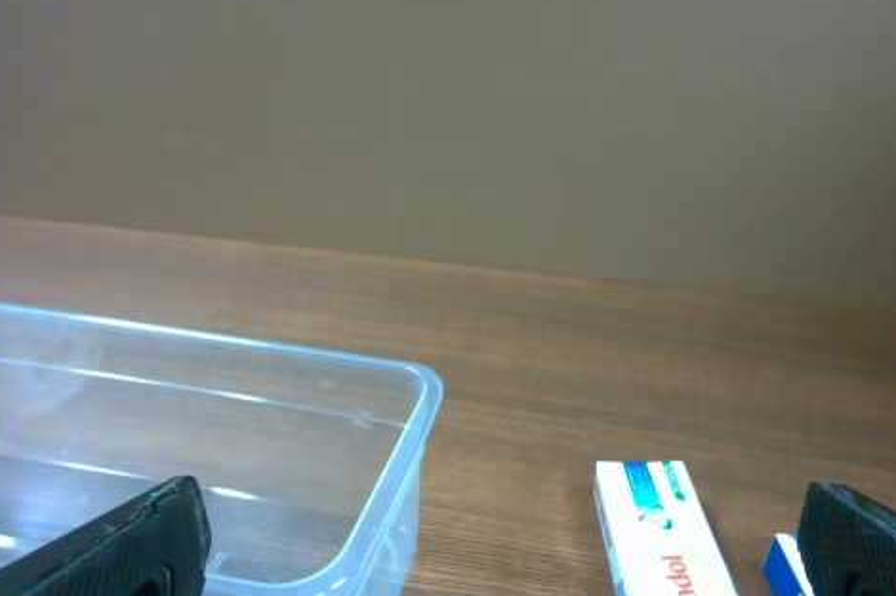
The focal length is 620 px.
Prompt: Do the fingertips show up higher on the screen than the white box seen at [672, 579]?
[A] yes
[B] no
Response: [A]

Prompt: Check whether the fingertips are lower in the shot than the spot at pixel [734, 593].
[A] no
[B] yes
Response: [A]

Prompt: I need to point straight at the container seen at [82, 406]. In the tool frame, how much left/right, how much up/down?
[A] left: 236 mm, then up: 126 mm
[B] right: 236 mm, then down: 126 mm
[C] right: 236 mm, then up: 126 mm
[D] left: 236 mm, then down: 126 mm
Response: [D]

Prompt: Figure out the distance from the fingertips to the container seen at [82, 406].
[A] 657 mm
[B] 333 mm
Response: [B]

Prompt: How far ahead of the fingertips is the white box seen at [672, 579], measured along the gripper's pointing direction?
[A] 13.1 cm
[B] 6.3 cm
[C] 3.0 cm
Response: [A]

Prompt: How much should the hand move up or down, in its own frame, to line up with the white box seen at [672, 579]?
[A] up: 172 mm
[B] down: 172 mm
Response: [B]

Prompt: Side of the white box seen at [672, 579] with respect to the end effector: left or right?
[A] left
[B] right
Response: [B]

